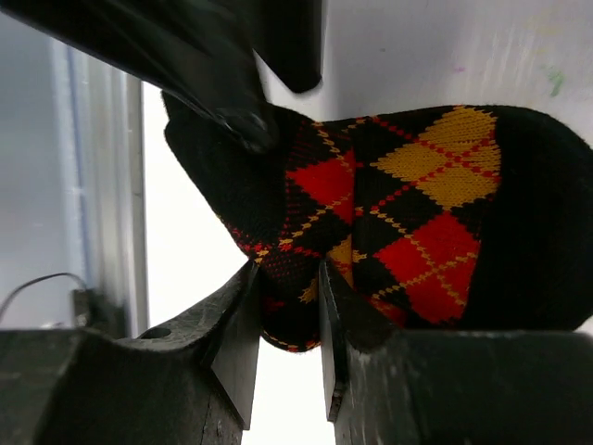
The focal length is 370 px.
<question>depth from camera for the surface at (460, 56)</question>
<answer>~125 mm</answer>
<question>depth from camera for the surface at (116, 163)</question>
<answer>~255 mm</answer>
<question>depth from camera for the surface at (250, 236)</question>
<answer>~124 mm</answer>
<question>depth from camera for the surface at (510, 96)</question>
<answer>~120 mm</answer>
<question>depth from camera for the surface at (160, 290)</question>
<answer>~256 mm</answer>
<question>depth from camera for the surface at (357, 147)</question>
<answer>~135 mm</answer>
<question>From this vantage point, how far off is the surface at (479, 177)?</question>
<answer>~117 mm</answer>
